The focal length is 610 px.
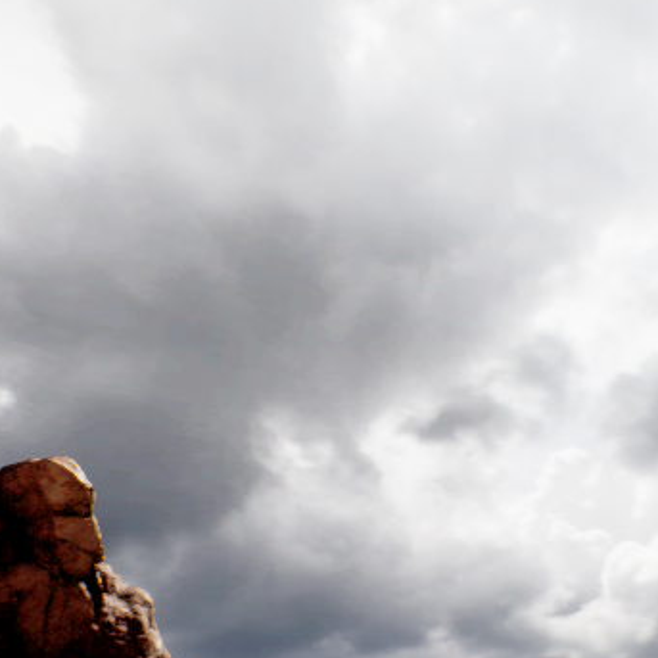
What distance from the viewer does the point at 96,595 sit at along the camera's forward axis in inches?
942

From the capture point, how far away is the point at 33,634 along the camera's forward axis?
70.3 feet

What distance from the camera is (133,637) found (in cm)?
2383

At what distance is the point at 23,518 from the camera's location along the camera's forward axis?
23.9m

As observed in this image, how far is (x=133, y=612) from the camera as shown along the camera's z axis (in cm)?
2515

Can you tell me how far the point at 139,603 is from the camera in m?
25.8

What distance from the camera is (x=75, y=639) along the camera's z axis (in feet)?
73.9

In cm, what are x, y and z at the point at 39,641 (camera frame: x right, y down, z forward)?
(-998, 1120, 2153)

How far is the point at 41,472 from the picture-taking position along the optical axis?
24.7 m

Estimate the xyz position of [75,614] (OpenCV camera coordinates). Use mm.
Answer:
(-9203, 10845, 22730)

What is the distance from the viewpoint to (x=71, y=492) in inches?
943
